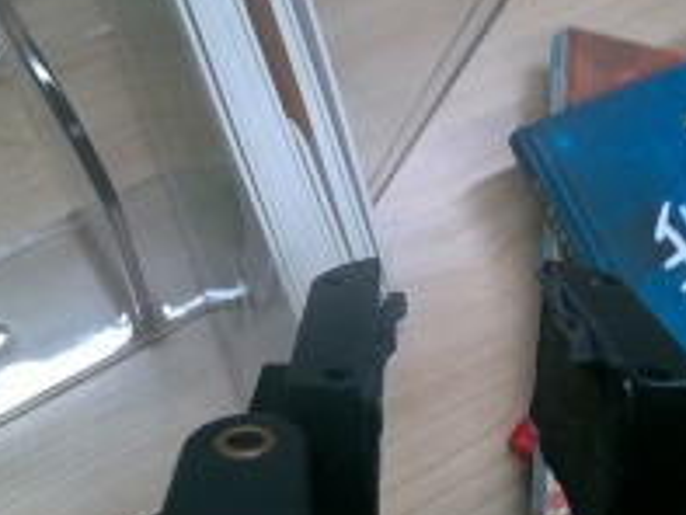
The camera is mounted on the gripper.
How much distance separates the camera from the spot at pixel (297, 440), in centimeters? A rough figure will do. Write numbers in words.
Seven centimetres
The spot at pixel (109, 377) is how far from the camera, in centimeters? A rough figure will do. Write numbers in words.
Twenty-four centimetres
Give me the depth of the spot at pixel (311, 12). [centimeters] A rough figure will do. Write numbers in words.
Thirteen centimetres
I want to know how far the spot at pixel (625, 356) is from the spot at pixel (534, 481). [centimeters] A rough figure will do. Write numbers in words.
Seventeen centimetres
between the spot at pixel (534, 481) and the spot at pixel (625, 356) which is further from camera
The spot at pixel (534, 481)
